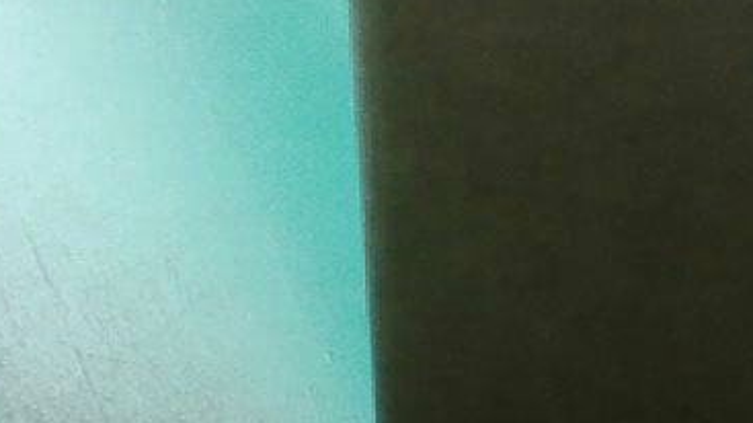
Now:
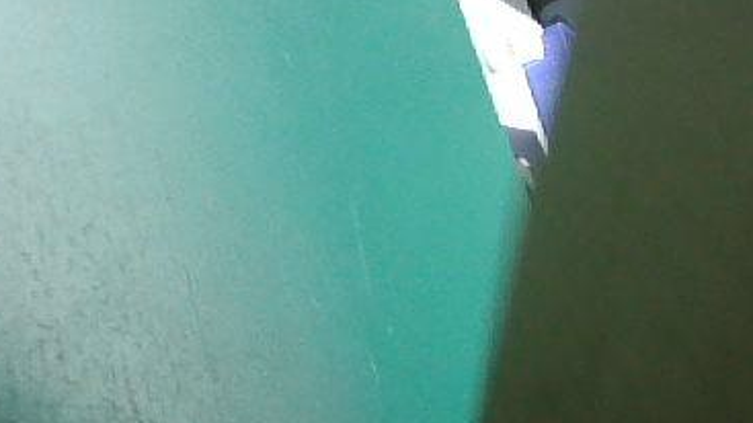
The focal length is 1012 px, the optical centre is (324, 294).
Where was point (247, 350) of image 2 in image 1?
[158, 416]
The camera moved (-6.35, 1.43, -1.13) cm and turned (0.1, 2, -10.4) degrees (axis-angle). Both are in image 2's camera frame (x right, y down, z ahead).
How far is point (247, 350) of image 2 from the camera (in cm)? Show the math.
In image 1: (158, 416)
Lens distortion: small
With the camera's turn undone = (158, 416) rotated by (-0.1, -2, 10.4) degrees = (102, 383)
Shift in x = 102 - 247 = -145 px
Pixels from centre = 102 - 324 = -222 px
Depth = (focal length × move right - pixels from centre × move ahead) / shift = (1012 × (-6.35) - (-222) × (-1.13)) / (-145) = (-6426.2 - 250.86) / (-145) = -6677.06 / (-145) = 46.0 cm
